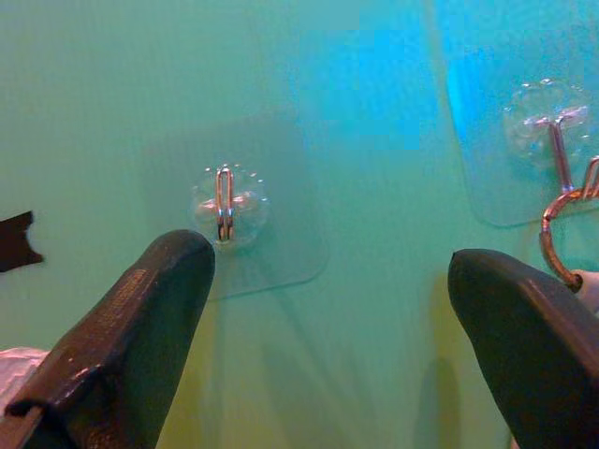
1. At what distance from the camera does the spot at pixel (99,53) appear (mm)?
129
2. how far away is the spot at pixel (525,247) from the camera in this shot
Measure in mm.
116
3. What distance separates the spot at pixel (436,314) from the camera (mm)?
119
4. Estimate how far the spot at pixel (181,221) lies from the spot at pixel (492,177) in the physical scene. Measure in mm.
100
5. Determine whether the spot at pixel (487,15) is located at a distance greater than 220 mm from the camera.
no
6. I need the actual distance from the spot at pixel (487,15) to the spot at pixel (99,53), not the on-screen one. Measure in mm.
128
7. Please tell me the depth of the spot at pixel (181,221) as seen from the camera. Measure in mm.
126
